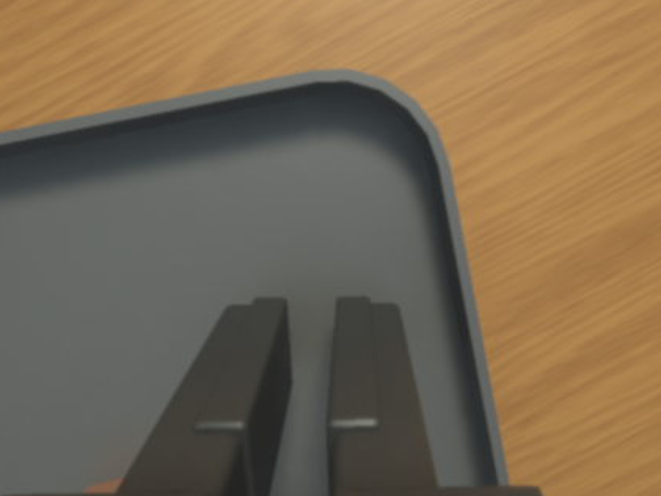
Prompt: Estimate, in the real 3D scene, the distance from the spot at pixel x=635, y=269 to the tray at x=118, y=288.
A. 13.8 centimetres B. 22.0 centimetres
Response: A

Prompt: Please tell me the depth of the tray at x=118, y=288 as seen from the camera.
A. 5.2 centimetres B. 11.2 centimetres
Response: B

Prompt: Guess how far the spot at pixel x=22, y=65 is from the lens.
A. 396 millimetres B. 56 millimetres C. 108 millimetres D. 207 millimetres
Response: C

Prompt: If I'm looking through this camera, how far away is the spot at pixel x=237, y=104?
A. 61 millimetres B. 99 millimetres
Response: B

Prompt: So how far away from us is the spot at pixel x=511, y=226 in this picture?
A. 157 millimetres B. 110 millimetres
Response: B

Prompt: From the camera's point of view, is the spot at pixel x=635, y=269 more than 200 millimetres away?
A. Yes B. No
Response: B

